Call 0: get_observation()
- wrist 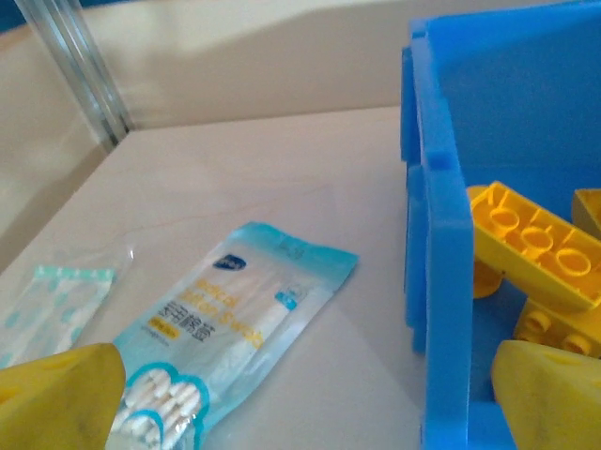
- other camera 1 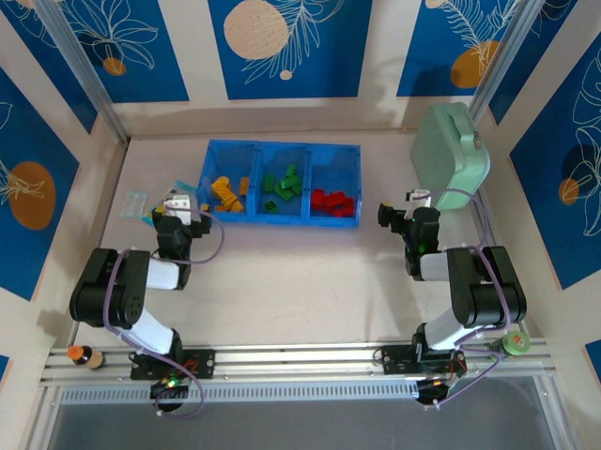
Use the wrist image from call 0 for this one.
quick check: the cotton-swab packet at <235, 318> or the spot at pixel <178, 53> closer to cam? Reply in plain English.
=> Of the cotton-swab packet at <235, 318> and the spot at pixel <178, 53>, the camera is closer to the cotton-swab packet at <235, 318>.
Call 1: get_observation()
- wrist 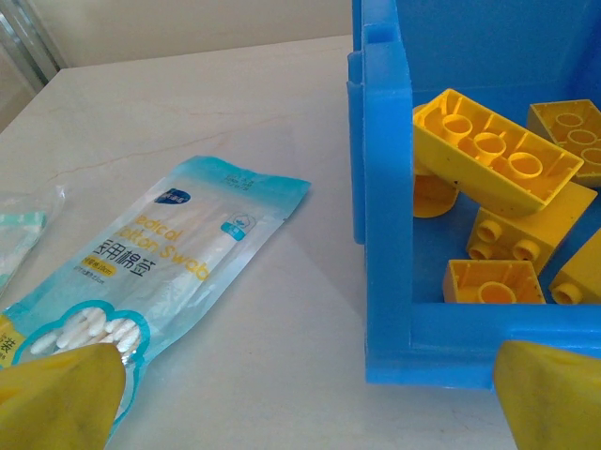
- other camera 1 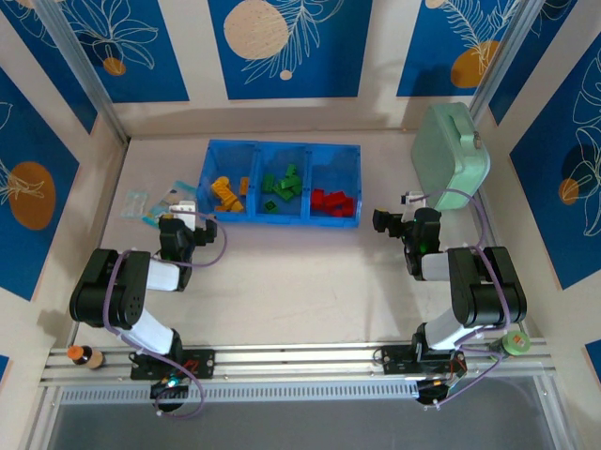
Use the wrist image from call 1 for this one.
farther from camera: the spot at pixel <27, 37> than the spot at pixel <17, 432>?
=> yes
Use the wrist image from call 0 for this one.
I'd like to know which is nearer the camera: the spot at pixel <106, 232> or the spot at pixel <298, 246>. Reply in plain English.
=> Of the two, the spot at pixel <106, 232> and the spot at pixel <298, 246>, the one nearest the camera is the spot at pixel <298, 246>.
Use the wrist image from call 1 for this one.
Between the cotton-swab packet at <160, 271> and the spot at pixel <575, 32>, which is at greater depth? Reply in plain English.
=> Between the spot at pixel <575, 32> and the cotton-swab packet at <160, 271>, the one that lies farther from the camera is the spot at pixel <575, 32>.
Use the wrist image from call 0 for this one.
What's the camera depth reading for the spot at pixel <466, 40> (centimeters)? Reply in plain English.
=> Relative to the camera, the spot at pixel <466, 40> sits at a depth of 22.1cm.
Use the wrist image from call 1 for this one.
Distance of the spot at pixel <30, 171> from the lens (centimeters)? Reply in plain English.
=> Measured from the camera, the spot at pixel <30, 171> is 27.3cm away.
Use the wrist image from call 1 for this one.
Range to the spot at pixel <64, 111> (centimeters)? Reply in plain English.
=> The spot at pixel <64, 111> lies at roughly 33.2cm from the camera.
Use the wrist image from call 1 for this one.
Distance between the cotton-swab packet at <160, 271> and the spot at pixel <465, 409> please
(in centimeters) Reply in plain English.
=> The spot at pixel <465, 409> lies at a distance from the cotton-swab packet at <160, 271> of about 14.5cm.
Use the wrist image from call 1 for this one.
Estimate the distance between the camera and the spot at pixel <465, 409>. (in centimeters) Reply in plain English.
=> The camera sees the spot at pixel <465, 409> at a depth of 13.7cm.
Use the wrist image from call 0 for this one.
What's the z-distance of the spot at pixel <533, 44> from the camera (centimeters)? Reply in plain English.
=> The distance from the camera to the spot at pixel <533, 44> is 21.4cm.
